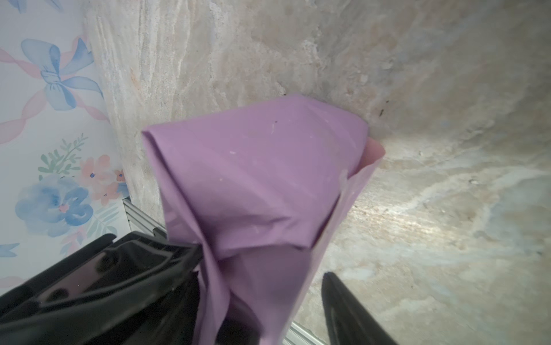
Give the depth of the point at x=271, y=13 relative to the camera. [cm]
That's 17.7 centimeters.
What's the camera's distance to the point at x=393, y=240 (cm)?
The depth is 16.7 centimeters.
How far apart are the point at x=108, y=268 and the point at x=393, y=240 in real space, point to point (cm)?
They're about 20.6 centimeters apart.
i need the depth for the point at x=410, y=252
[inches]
Around 6.4 inches.
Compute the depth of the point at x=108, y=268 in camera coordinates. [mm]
Depth: 103 millimeters.
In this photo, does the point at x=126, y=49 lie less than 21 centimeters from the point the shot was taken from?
No
